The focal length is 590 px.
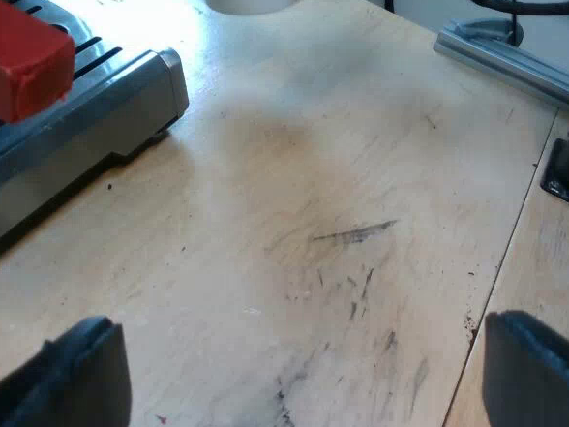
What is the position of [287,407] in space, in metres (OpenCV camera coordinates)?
(0.002, 0.097, 0.292)

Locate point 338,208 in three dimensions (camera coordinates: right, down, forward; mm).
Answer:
(37, -3, 398)

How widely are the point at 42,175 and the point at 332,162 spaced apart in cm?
20.1

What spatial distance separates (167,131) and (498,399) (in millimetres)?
339

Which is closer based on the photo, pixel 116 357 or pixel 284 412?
pixel 116 357

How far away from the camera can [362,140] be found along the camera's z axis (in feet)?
1.492

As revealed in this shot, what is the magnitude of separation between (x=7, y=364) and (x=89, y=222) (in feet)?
0.312

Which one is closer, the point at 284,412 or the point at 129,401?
the point at 129,401

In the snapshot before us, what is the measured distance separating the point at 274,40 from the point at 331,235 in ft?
0.745

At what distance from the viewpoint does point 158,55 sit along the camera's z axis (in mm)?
375

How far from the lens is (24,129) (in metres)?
0.308

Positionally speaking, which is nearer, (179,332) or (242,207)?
(179,332)

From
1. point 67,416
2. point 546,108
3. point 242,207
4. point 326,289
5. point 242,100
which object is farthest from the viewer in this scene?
point 546,108

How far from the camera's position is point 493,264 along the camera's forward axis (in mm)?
392

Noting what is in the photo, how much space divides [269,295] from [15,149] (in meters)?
0.153

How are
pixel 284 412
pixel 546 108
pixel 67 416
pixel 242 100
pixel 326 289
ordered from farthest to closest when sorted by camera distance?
pixel 546 108, pixel 242 100, pixel 326 289, pixel 284 412, pixel 67 416

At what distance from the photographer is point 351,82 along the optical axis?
50.8cm

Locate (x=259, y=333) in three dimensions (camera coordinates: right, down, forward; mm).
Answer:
(-13, 65, 317)

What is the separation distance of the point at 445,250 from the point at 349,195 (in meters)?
0.075

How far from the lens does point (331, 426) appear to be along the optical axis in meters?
0.290

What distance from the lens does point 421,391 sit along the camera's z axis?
0.314 metres

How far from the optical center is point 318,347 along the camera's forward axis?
319mm

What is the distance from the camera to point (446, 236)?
401mm
